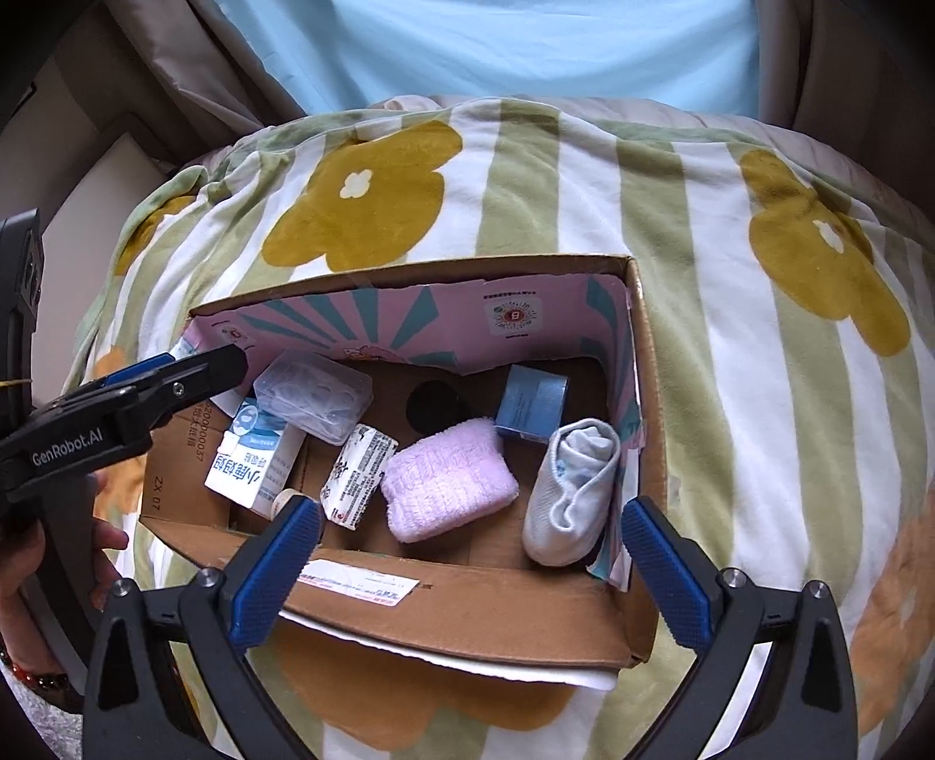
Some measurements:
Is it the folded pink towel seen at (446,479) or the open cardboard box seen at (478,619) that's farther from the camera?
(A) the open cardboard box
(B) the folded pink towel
B
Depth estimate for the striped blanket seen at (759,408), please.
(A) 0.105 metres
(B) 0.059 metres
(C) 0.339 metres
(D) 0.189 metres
D
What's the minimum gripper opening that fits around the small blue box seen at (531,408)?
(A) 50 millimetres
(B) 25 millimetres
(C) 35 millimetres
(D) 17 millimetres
C
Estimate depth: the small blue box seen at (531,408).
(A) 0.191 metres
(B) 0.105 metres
A
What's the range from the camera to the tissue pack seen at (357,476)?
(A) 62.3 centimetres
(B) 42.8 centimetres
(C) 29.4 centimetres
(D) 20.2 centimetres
D
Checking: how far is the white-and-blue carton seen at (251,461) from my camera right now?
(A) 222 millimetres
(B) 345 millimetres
A
